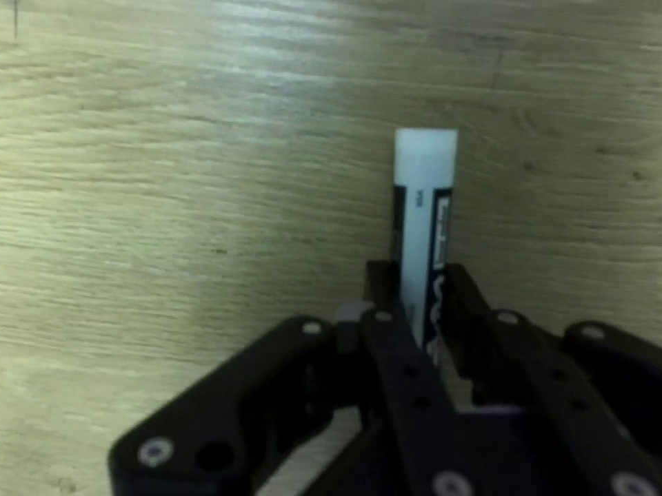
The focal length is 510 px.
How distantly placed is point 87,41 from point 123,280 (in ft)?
0.25

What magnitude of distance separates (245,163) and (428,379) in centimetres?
9.6

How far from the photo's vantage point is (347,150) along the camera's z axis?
162 mm

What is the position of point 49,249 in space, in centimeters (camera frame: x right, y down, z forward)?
(-9.6, 0.0, 16.9)

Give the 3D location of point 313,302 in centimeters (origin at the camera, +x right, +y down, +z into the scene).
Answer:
(-0.6, 1.9, 17.3)

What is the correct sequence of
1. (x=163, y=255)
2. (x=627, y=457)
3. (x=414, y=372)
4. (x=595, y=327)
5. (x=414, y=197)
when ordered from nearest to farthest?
1. (x=627, y=457)
2. (x=414, y=372)
3. (x=595, y=327)
4. (x=414, y=197)
5. (x=163, y=255)

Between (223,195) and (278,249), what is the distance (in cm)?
2.5

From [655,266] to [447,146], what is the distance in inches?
3.37

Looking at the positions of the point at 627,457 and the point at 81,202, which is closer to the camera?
the point at 627,457

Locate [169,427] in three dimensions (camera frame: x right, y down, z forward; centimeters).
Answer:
(-2.8, 3.1, 8.7)

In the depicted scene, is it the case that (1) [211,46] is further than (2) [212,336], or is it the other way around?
(2) [212,336]

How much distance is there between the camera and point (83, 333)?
176 mm

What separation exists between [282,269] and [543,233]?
0.09 m

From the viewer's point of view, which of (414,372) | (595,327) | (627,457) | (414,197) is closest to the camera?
(627,457)

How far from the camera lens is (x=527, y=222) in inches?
6.57

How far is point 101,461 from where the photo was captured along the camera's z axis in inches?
7.37

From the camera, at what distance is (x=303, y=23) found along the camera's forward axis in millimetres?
154

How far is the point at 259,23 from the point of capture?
15.4cm

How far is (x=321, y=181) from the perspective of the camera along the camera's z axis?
16.5 cm

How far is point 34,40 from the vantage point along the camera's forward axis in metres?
0.15

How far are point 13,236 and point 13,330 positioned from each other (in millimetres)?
34

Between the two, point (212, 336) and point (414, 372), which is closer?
point (414, 372)

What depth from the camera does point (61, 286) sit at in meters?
0.17
